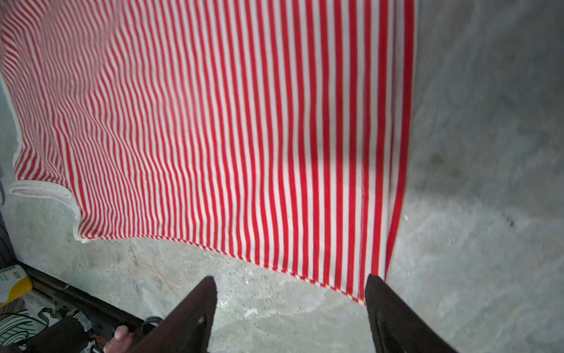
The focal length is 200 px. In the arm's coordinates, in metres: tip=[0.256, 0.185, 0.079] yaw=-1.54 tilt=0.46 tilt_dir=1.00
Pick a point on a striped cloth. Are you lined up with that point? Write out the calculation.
Striped cloth: pixel (216, 120)
Going straight down, the gripper lands at: (321, 219)
Error right in the image ≈ -0.098 m
Error up in the image ≈ 0.075 m
Image right, in the arm's axes = (cos(yaw), sin(yaw)) = (cos(-1.54), sin(-1.54)) = (0.031, -1.000)
Image up, in the arm's axes = (-sin(yaw), cos(yaw)) = (1.000, 0.031)
Move = error right * image right + error up * image up = -0.098 * (0.031, -1.000) + 0.075 * (1.000, 0.031) = (0.072, 0.100) m
Goal = tip + move = (0.256, 0.185) + (0.072, 0.100) = (0.328, 0.285) m
Length of the move = sqrt(0.072^2 + 0.100^2) = 0.123 m
Lined up (within 0.02 m)? 0.123 >= 0.02, so no
